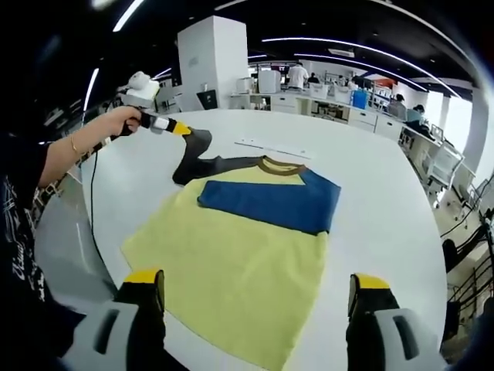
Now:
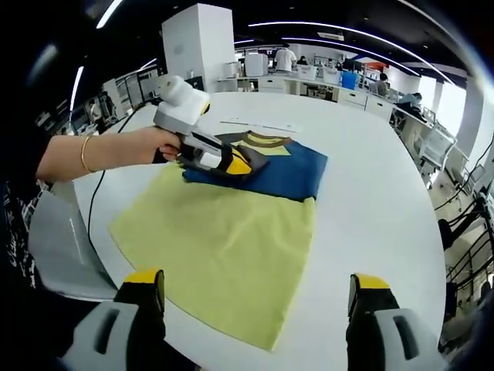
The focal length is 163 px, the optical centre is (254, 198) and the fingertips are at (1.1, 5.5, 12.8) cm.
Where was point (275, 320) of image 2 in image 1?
[284, 347]
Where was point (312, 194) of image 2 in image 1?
[326, 228]
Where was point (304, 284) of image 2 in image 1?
[313, 314]
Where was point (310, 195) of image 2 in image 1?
[323, 229]
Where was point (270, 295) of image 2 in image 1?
[281, 324]
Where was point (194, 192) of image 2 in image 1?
[208, 218]
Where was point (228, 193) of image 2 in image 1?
[242, 222]
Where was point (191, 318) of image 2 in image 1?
[202, 340]
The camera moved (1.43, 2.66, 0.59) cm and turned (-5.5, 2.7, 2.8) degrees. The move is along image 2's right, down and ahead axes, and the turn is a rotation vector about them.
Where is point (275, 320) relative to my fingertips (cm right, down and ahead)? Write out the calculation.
In image 1: (284, 347)
Lens distortion: too large to triangulate
Depth by eye ≈ 14.8 cm
Right of the camera ≈ 2.4 cm
Down from the camera ≈ 14.0 cm
Offset = (right, down, depth) - fingertips = (2.4, 14.0, 14.8) - (1.1, 5.5, 12.8) = (1.3, 8.5, 2.0) cm
Is that point where the fingertips would close? no
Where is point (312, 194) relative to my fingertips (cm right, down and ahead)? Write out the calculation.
In image 1: (326, 228)
Lens distortion: too large to triangulate
Depth by eye ≈ 26.3 cm
Right of the camera ≈ 9.9 cm
Down from the camera ≈ -0.7 cm
Offset = (right, down, depth) - fingertips = (9.9, -0.7, 26.3) - (1.1, 5.5, 12.8) = (8.8, -6.2, 13.5) cm
Is that point where the fingertips would close? no
